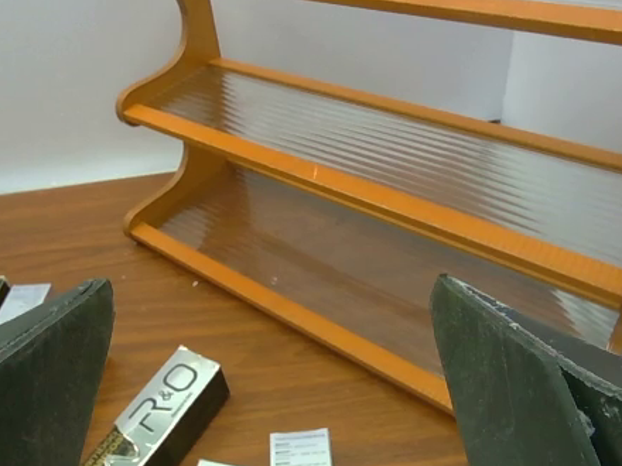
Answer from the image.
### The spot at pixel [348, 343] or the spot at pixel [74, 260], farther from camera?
the spot at pixel [74, 260]

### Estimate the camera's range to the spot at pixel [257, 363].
50.3 centimeters

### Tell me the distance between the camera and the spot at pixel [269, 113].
55.3 centimeters

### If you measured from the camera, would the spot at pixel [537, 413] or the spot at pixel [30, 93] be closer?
the spot at pixel [537, 413]

